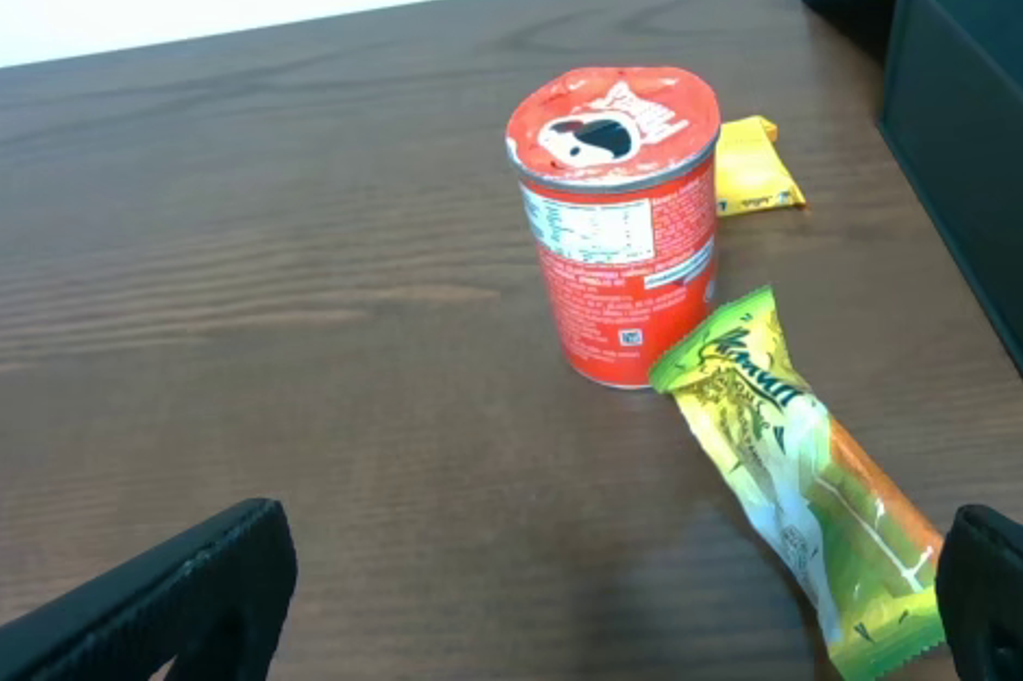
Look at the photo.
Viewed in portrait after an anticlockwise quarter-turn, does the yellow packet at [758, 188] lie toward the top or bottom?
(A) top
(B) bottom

A

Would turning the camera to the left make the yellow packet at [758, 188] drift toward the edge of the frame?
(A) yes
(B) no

A

